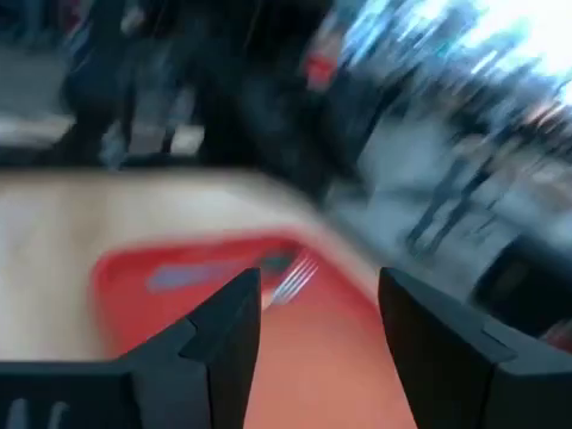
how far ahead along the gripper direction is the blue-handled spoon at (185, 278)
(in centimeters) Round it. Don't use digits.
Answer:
thirty centimetres
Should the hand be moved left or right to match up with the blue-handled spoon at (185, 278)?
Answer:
left
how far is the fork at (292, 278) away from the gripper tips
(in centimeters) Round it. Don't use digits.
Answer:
forty-two centimetres
